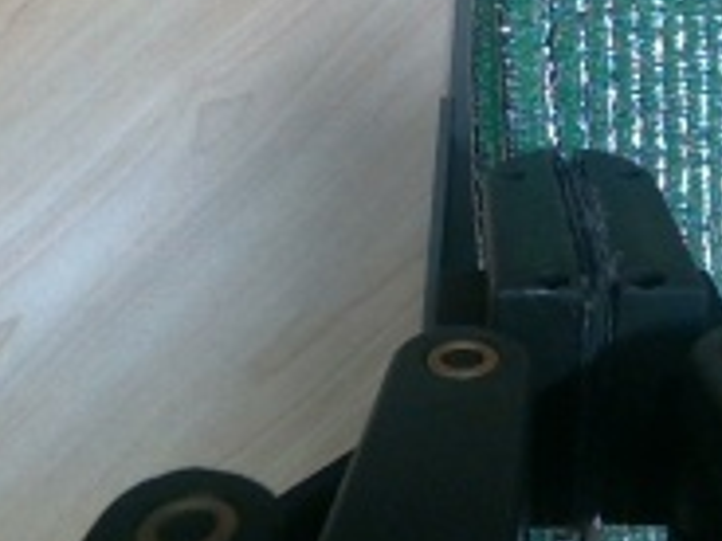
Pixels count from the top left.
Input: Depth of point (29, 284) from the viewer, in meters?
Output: 0.239 meters
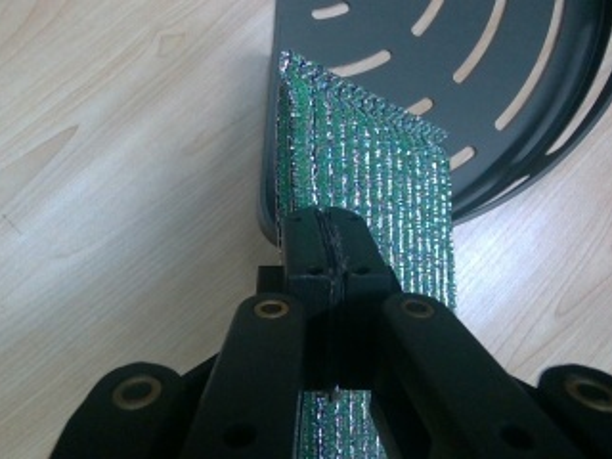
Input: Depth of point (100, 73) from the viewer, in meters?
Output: 0.236 meters
